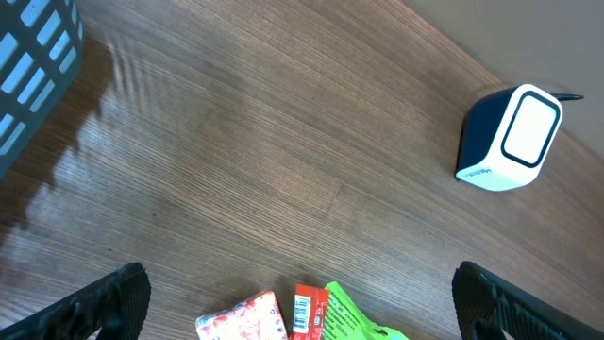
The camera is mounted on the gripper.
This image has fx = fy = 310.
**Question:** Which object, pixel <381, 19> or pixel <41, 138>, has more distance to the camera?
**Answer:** pixel <381, 19>

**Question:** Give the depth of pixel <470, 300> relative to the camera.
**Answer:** 3.4 in

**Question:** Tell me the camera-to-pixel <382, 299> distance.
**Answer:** 14.1 in

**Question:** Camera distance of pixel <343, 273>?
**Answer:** 13.6 in

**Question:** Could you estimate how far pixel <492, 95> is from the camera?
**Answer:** 15.8 in

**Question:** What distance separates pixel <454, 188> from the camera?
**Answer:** 16.6 in

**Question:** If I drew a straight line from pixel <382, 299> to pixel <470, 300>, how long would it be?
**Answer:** 11.8 in

